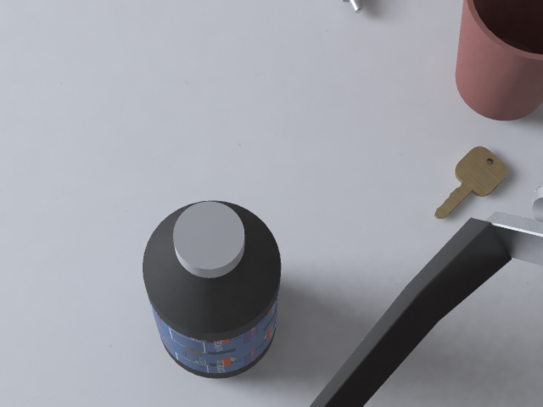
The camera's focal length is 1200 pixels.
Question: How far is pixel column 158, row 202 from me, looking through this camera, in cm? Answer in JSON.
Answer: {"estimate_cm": 66.4}

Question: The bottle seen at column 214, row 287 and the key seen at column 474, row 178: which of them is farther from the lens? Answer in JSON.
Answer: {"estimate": "key"}

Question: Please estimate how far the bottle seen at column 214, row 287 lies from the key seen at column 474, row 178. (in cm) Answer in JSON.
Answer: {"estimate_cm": 21.1}

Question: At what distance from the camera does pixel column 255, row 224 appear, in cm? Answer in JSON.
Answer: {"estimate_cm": 54.3}

